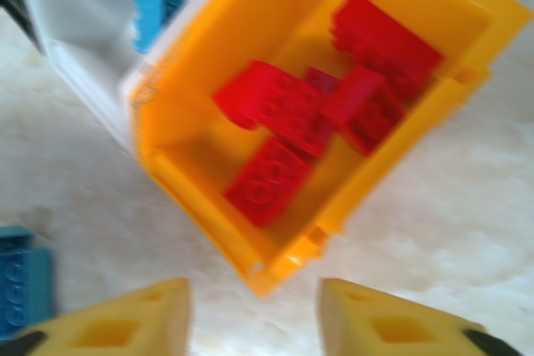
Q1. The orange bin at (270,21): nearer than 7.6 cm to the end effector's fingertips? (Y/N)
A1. N

